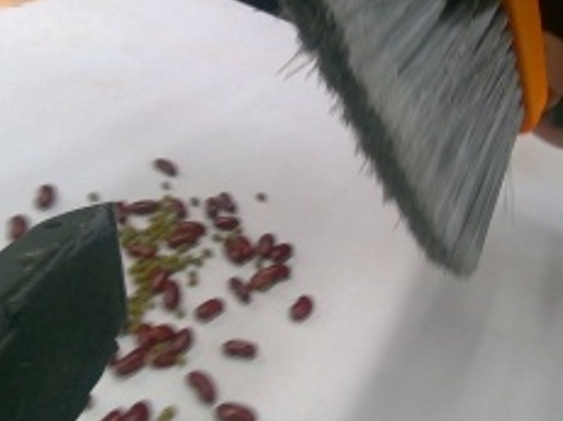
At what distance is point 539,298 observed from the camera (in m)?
0.301

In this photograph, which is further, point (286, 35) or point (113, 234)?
point (286, 35)

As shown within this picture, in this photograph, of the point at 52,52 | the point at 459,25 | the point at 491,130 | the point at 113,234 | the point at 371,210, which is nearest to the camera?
the point at 113,234

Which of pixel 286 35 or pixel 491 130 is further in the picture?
pixel 286 35

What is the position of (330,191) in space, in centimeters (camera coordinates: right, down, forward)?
(3.2, -1.3, 34.6)

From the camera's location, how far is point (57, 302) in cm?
7.4

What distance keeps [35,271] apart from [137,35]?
443mm

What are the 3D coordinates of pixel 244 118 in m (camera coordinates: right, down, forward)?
(-0.026, -0.068, 0.396)

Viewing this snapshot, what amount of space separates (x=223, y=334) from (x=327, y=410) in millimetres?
58

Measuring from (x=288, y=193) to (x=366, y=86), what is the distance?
0.742 ft

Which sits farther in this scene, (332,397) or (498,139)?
(332,397)

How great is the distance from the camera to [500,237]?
342 mm

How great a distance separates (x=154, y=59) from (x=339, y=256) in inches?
9.74

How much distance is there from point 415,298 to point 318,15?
0.689 ft

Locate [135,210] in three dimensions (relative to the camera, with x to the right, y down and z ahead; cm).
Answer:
(-7.9, 0.0, 29.4)

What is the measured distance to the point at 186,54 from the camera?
462mm

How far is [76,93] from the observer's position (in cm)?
37.9

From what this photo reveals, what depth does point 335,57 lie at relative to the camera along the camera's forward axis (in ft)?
0.356

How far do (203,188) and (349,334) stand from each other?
0.127m

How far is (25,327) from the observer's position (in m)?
0.067

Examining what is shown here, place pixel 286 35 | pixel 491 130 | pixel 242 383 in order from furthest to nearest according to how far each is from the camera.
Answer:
pixel 286 35 > pixel 242 383 > pixel 491 130

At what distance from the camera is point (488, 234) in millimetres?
341

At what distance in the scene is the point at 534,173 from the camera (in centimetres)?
42.0
